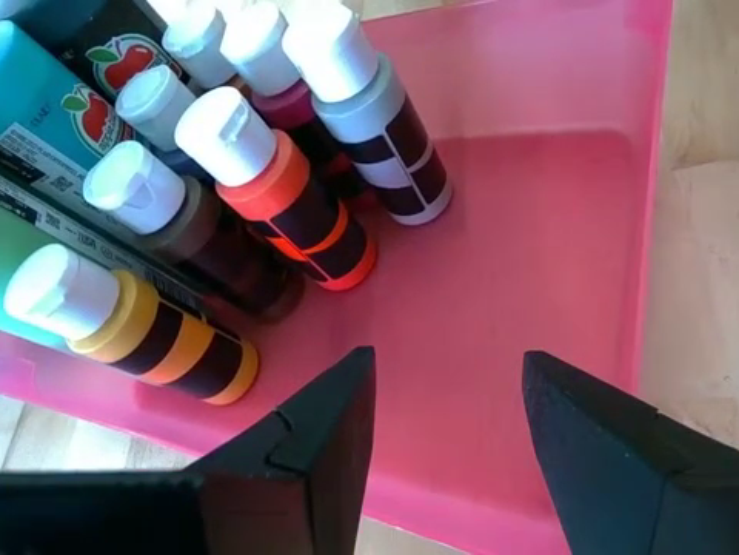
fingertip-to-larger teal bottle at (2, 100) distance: 17.3 centimetres.
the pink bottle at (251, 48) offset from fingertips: 6.5 centimetres to the left, 7.3 centimetres up, 9.7 centimetres forward.
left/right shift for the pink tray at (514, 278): 3.5 centimetres to the right.
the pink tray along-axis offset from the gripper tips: 9.9 centimetres.
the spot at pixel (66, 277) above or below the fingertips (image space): Above.
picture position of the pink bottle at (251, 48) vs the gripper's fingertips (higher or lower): Higher.
